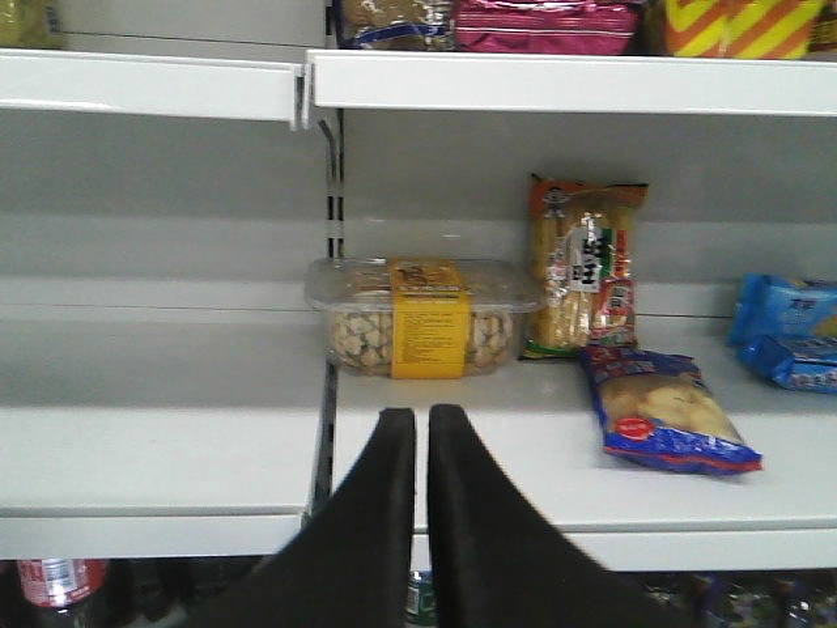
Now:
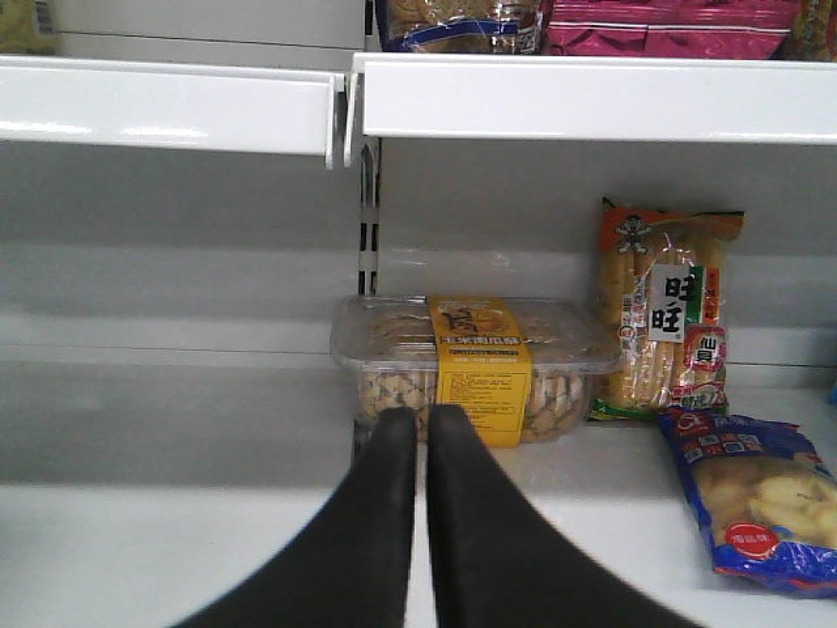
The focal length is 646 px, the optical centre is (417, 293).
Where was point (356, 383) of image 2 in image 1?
[326, 325]
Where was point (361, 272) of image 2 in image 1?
[330, 239]
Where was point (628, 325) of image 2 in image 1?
[552, 278]
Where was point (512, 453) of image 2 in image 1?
[458, 383]
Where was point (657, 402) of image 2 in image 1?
[578, 342]
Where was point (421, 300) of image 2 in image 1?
[382, 261]
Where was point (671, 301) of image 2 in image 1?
[588, 258]
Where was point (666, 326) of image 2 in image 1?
[584, 279]
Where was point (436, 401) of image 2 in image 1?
[392, 340]
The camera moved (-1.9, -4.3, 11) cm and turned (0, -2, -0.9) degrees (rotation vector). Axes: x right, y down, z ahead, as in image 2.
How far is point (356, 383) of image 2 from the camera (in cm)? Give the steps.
In image 1: (326, 325)
Lens distortion: small
With the camera's turn undone = (326, 325) rotated by (0, 2, 0.9) degrees = (348, 324)
Disparity in y = 324 − 383 = -59 px
Pixels from centre = 324 − 293 = 31 px
Depth = (focal length × move down − pixels from centre × move ahead) ÷ disparity = (646 × (-4.3) − 31 × 11) ÷ (-59) = (-2777.8 − 341) ÷ (-59) = -3118.8 ÷ (-59) = 52.9 cm
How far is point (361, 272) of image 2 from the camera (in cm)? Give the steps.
In image 1: (330, 239)
Lens distortion: small
With the camera's turn undone = (330, 239) rotated by (0, 2, 0.9) degrees = (354, 238)
Disparity in y = 238 − 272 = -34 px
Pixels from centre = 238 − 293 = -55 px
Depth = (focal length × move down − pixels from centre × move ahead) ÷ disparity = (646 × (-4.3) − (-55) × 11) ÷ (-34) = (-2777.8 − (-605)) ÷ (-34) = -2172.8 ÷ (-34) = 63.9 cm
